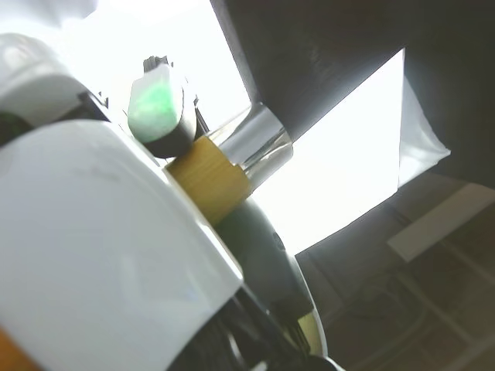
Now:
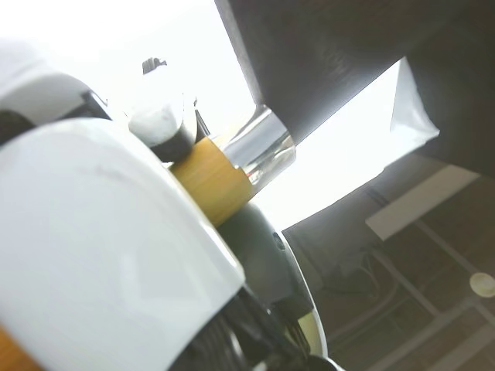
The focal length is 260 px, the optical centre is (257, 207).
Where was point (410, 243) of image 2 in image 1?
[436, 264]
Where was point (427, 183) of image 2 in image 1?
[450, 202]
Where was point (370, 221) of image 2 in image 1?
[392, 241]
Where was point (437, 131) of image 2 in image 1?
[448, 152]
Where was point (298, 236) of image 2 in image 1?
[317, 259]
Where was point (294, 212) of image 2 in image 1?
[308, 234]
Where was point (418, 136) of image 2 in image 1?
[429, 156]
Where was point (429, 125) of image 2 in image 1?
[440, 146]
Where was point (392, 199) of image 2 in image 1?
[414, 219]
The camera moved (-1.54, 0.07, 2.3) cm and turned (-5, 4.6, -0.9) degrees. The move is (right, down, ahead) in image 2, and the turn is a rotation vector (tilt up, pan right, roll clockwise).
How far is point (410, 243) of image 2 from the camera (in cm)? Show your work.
Match in image 1: (436, 264)
Lens distortion: too large to triangulate
Depth ≈ 180.6 cm
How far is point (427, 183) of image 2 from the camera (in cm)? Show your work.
Match in image 1: (450, 202)
Lens distortion: too large to triangulate
Depth ≈ 169.5 cm
